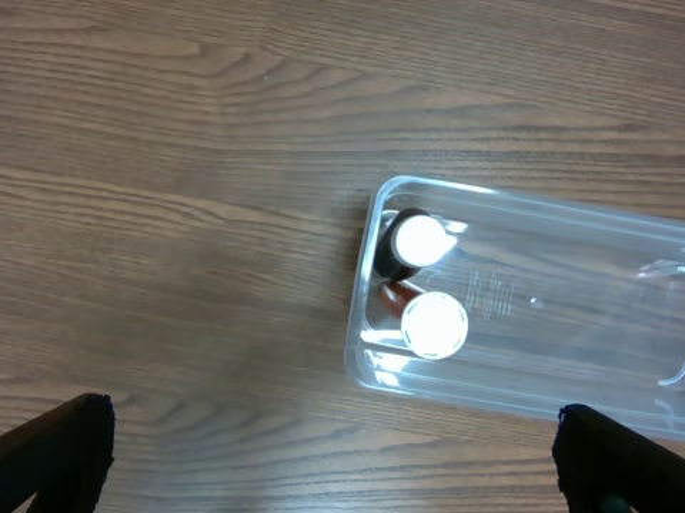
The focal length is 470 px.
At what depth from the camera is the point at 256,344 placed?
1.211 ft

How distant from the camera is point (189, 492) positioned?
36.6 centimetres

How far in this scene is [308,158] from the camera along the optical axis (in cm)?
37.1

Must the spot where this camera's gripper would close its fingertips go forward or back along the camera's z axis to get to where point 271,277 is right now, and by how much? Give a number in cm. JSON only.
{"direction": "forward", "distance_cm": 27.5}

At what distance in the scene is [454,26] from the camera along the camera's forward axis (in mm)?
380

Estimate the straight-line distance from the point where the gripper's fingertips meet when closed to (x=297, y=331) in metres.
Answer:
0.280

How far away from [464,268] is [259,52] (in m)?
0.240

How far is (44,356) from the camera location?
1.169ft

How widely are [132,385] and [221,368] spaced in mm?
72

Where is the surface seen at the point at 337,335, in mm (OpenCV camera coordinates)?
(-4, 64, 374)

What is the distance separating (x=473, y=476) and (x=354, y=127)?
30.3 centimetres

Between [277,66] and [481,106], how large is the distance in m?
0.169

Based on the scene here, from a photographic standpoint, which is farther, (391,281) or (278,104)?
(278,104)

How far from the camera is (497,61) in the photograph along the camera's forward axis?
0.383 m

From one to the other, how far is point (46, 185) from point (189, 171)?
11.1 cm

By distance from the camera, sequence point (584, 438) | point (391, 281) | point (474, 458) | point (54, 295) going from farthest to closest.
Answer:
1. point (474, 458)
2. point (54, 295)
3. point (391, 281)
4. point (584, 438)

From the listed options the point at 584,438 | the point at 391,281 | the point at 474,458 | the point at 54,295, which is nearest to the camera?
the point at 584,438

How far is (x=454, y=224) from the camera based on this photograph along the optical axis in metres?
0.381

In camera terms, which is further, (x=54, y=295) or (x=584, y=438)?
(x=54, y=295)

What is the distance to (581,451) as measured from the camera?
8.6 cm

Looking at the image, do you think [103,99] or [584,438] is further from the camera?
[103,99]

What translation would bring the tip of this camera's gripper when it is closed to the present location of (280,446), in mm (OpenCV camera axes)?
(-47, 119, 276)

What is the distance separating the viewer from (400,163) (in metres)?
0.377

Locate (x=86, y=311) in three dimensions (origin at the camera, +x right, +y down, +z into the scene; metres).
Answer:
(-0.201, 0.043, 0.359)

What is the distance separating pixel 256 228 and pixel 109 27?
0.642 ft

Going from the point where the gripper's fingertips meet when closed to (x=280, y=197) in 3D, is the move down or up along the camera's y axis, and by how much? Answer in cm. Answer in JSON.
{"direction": "up", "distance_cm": 8.1}

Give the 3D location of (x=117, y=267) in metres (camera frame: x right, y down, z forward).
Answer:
(-0.177, 0.008, 0.360)
